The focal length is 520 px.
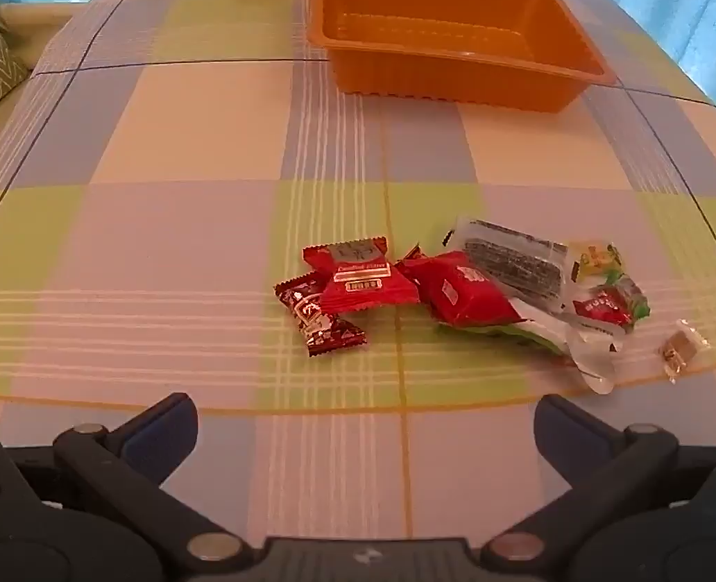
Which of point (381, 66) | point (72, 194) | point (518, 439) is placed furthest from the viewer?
point (381, 66)

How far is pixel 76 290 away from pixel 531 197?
1.069 ft

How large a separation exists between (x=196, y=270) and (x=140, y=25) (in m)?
0.367

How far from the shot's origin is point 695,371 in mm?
290

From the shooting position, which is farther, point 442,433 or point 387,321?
point 387,321

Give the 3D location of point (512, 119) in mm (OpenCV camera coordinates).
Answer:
(138, -153, 434)

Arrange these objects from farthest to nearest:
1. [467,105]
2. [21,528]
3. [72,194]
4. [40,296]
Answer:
[467,105], [72,194], [40,296], [21,528]

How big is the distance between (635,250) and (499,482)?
0.216 meters

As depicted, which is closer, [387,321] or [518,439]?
[518,439]

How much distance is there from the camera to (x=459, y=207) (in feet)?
1.180

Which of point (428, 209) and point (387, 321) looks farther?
point (428, 209)

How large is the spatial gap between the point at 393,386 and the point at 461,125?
9.75 inches

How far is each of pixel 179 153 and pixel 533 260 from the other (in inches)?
10.47

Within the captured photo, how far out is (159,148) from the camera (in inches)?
14.61

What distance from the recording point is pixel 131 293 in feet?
0.961

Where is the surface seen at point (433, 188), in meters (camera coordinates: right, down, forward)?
(0.055, -0.074, 0.369)

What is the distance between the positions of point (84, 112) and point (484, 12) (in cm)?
43.3

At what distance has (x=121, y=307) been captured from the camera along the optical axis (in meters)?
0.286

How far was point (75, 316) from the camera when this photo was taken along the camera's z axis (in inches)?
10.99

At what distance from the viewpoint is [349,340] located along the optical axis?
0.278 metres

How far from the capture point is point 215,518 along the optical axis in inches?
8.82

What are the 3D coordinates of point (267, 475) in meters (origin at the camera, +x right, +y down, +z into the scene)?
(-0.044, 0.090, 0.240)

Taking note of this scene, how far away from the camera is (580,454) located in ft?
0.353
